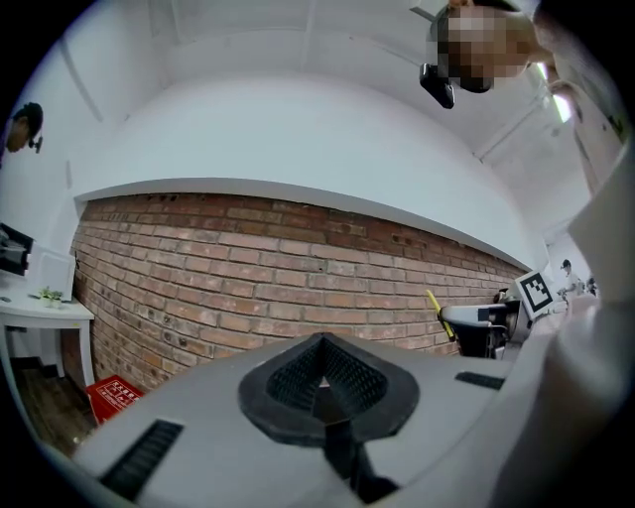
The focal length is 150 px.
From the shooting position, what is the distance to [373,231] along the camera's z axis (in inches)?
25.13

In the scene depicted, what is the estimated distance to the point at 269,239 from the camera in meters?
0.549

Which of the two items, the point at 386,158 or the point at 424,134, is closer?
the point at 386,158

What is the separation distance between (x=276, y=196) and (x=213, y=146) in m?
0.371

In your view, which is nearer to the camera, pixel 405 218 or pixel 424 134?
pixel 405 218

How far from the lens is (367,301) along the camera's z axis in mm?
546

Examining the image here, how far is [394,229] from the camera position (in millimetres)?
664

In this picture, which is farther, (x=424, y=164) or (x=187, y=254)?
(x=424, y=164)

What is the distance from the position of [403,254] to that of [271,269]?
1.877ft

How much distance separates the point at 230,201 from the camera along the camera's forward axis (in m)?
0.564

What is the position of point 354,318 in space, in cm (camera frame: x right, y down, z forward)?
(13.1, 23.5, 51.8)

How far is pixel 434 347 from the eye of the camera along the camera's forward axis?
531mm

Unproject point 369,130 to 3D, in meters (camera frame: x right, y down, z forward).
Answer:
(0.267, -0.662, 0.634)

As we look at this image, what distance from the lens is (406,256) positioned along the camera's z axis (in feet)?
2.085

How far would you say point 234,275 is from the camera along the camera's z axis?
49.0cm

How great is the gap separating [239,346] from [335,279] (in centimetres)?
41.6

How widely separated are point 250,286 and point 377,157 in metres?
0.753
